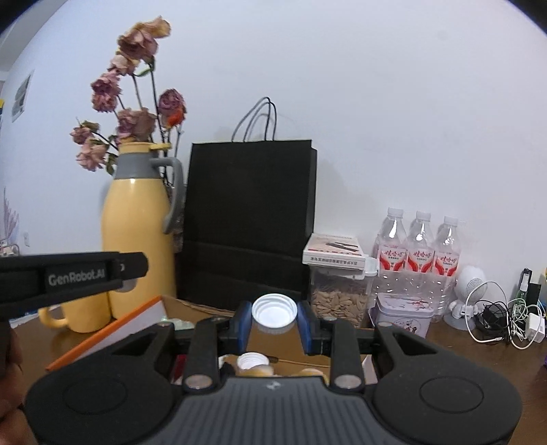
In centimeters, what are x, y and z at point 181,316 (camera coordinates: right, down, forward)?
(-14.3, 10.8, 36.4)

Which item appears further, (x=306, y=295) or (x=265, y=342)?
(x=306, y=295)

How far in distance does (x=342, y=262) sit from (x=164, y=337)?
33.9 centimetres

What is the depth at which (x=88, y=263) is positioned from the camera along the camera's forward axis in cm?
9.2

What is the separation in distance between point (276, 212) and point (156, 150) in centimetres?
23.7

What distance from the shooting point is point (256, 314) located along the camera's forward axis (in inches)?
5.19

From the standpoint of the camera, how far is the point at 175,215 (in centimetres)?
39.4

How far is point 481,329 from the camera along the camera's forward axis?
39.7 cm

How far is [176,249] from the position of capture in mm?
518

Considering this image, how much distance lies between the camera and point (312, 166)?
42.8cm

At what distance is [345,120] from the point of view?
0.481 m

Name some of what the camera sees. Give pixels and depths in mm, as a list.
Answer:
- bottle [252,363]: 245 mm
- cardboard box [191,306]: 355 mm

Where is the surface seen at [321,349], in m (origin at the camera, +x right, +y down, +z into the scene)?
(0.019, 0.041, 0.094)

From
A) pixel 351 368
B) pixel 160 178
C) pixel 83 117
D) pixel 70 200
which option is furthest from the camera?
pixel 70 200

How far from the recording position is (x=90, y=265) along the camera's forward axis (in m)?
0.093

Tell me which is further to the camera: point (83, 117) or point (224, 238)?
point (83, 117)

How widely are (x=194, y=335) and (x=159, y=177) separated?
1.321 feet

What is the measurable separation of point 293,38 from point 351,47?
5.60 inches
